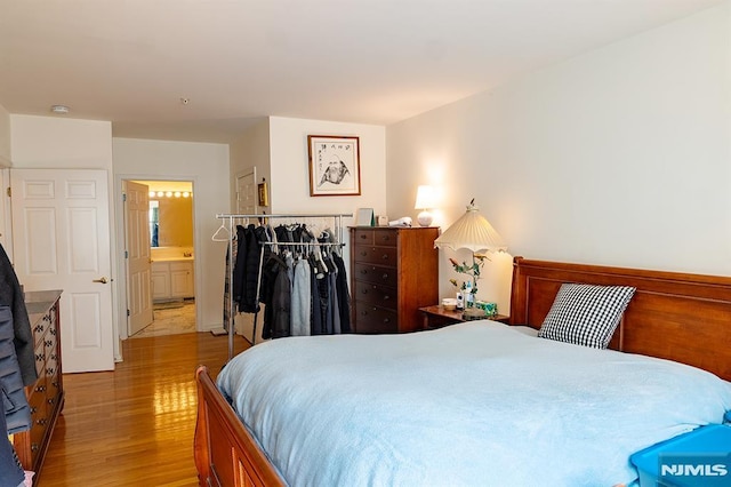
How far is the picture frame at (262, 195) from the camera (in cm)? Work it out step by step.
Endpoints: (263, 179), (265, 206)
Physical size ≈ 27.9 cm
Size in pixels = √((265 − 263)² + (206 − 179)²) = 27 px
Focal length ≈ 490 px
Distance from the camera = focal length × physical size ÷ size in pixels = 490 × 27.9 ÷ 27 = 506.3 cm
